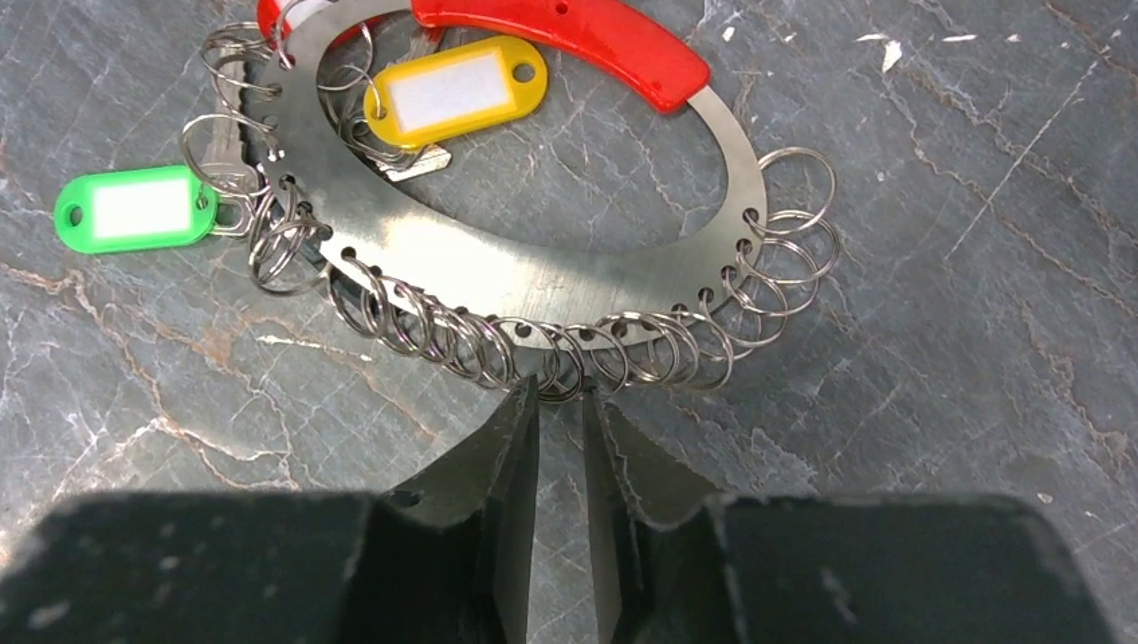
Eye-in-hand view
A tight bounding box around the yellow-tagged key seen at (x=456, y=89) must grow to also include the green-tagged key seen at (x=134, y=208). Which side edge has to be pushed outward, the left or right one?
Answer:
left
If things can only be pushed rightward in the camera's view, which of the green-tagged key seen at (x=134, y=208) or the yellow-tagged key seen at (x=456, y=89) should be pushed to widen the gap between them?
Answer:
the yellow-tagged key
